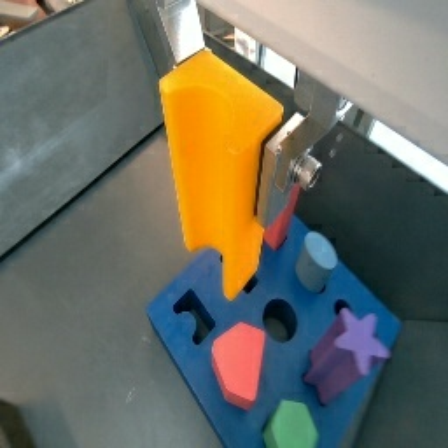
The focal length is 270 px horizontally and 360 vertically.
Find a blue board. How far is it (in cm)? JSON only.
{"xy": [286, 364], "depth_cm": 31.7}
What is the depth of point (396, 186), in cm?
33.2
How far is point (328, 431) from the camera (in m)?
0.29
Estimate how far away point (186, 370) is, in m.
0.31
